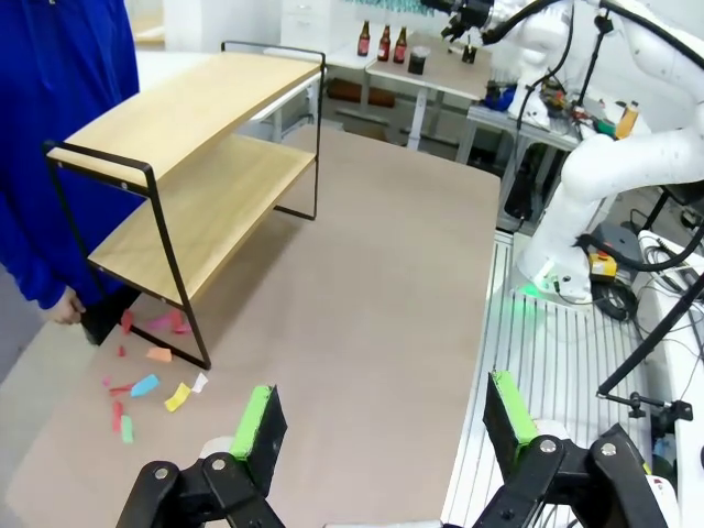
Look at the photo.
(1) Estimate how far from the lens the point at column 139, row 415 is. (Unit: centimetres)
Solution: 51.0 centimeters
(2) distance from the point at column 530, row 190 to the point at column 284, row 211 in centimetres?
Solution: 194.1 centimeters
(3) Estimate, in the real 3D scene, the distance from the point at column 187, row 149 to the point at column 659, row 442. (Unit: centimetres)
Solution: 104.1 centimeters
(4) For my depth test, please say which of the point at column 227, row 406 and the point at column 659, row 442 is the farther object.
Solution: the point at column 659, row 442
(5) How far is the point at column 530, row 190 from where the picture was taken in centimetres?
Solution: 230.8 centimeters
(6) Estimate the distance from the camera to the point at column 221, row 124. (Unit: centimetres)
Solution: 42.9 centimeters
